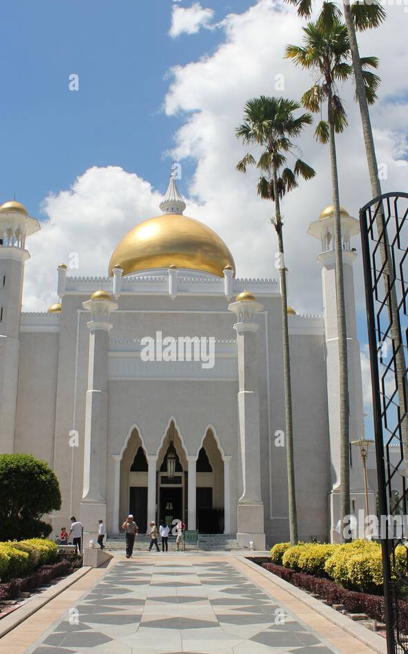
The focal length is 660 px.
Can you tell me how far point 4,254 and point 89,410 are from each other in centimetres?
822

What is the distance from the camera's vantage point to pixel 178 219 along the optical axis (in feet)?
115

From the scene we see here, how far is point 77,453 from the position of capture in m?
28.3

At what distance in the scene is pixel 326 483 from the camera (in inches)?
1138

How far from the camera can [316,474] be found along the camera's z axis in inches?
1136

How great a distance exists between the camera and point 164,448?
92.4 feet

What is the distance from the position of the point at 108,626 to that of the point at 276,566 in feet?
28.1

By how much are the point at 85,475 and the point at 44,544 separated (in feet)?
31.9

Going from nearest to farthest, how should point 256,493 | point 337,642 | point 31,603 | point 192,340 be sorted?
1. point 337,642
2. point 31,603
3. point 256,493
4. point 192,340

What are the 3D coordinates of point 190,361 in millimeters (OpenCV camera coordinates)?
(-593, 1476, 28006)

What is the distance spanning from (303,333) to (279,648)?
24.2m

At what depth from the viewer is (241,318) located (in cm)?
2756

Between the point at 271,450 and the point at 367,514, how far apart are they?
672cm

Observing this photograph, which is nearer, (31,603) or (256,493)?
(31,603)

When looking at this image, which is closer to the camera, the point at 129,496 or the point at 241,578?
the point at 241,578

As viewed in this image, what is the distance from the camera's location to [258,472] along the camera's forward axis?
83.8ft

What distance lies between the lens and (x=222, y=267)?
34.0m

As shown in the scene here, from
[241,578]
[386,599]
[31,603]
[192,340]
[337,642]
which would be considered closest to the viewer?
[386,599]

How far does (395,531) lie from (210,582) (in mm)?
8684

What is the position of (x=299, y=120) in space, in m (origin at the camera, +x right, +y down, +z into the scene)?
(2.92, -6.33, 20.98)

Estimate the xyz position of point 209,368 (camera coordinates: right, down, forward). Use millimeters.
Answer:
(227, 1787, 27824)

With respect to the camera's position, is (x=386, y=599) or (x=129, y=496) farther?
(x=129, y=496)

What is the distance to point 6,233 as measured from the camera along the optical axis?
29.4m
